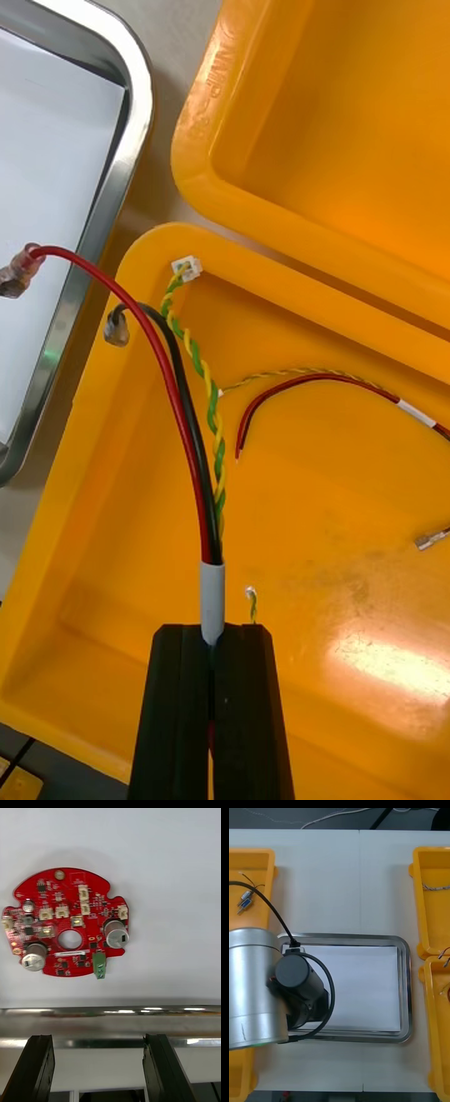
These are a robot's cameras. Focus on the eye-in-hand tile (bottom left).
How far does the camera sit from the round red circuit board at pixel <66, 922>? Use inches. About 5.9 inches
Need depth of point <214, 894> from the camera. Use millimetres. About 167 millimetres
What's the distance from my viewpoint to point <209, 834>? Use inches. About 5.8 inches
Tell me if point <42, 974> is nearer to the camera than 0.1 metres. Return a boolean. False
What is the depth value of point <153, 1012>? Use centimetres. About 20.4 centimetres
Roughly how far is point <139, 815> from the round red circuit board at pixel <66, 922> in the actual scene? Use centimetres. About 8.9 centimetres
